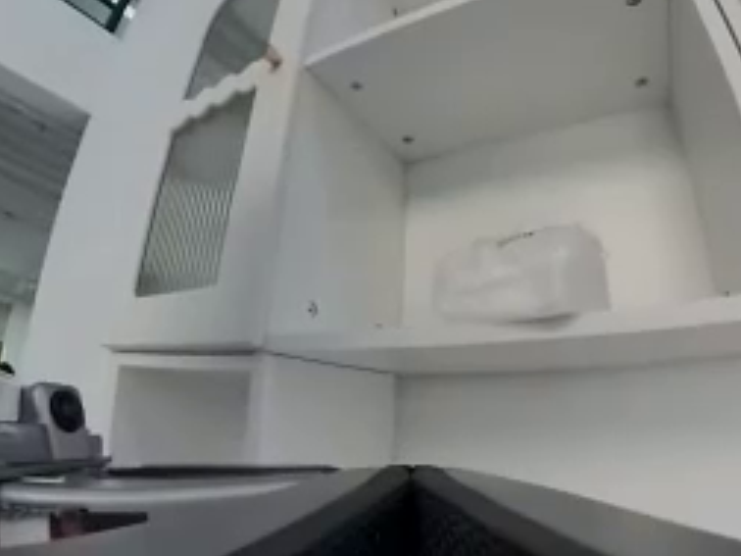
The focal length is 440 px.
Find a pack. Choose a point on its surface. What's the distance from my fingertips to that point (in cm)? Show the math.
Where the fingertips would meet: at (388, 442), depth ~ 10.7 cm
Pack: at (521, 272), depth ~ 27.1 cm
Ahead = object depth - fingertip depth = 27.1 - 10.7 = 16.4 cm
Right of the fingertips ~ 7.3 cm
Down from the fingertips ~ -2.9 cm
Distance = sqrt(ahead**2 + right**2 + down**2) = sqrt(16.4**2 + 7.3**2 + (-2.9)**2) = 18.2 cm
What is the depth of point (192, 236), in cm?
46.0
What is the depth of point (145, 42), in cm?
164.5
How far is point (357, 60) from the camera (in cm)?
47.5
